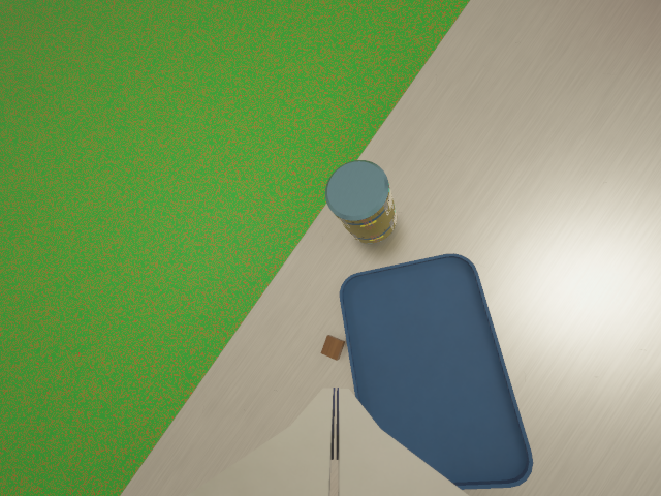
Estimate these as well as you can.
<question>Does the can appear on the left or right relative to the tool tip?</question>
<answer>The side of the gripper that the can is on is the right.</answer>
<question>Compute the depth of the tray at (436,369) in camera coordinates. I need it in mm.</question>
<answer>The estimated depth of the tray from the camera is 377 millimetres.</answer>
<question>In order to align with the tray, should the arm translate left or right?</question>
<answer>The tray is positioned to the gripper's right.</answer>
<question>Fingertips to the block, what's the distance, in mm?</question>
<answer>Distance from the fingertips to the block: 307 millimetres.</answer>
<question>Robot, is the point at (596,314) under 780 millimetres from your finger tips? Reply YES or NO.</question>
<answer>YES.</answer>
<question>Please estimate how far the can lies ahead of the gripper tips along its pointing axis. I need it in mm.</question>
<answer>Ignoring sideways offset, the can is ahead of the fingertips along the gripper's pointing direction by 240 millimetres.</answer>
